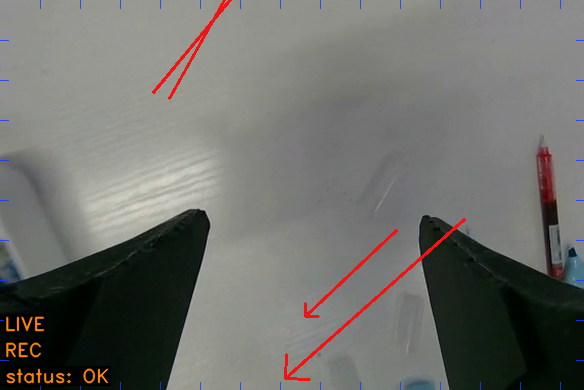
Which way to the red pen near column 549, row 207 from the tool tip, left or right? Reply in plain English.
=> From the hand's current position, the red pen near column 549, row 207 is to the right.
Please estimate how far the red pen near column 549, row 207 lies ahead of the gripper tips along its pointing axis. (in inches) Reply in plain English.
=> The gripper's remaining advance to be level with the red pen near column 549, row 207 is 3.4 inches.
